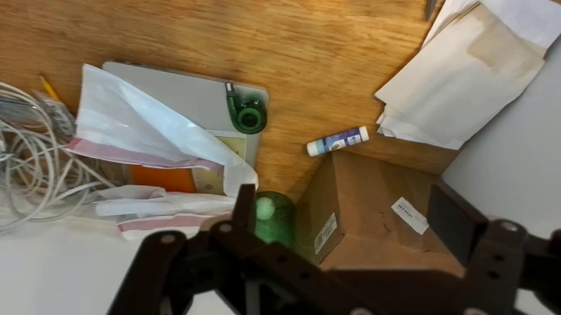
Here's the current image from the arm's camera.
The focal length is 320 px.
Operator: Locate the cardboard box with one point. Write skip for anything that's not in the picture.
Robot: (377, 197)
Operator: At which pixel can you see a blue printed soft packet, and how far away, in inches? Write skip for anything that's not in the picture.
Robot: skip
